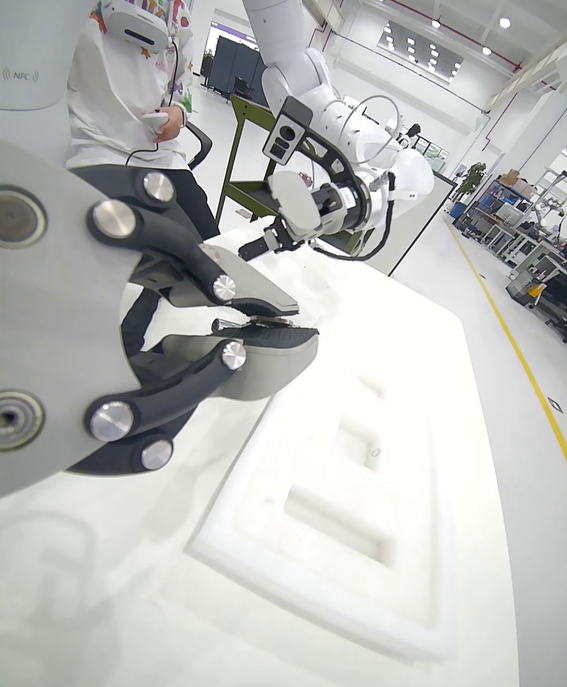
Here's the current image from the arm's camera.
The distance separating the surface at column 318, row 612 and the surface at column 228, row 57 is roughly 652cm.
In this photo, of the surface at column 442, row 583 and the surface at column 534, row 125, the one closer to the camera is the surface at column 442, row 583.
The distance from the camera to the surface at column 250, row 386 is 10cm.
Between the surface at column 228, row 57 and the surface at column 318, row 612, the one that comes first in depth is the surface at column 318, row 612.
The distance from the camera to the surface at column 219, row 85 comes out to 451cm.
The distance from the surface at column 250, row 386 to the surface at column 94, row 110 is 95cm.
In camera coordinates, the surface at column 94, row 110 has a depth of 64cm.
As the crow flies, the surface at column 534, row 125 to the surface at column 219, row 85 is 583cm.
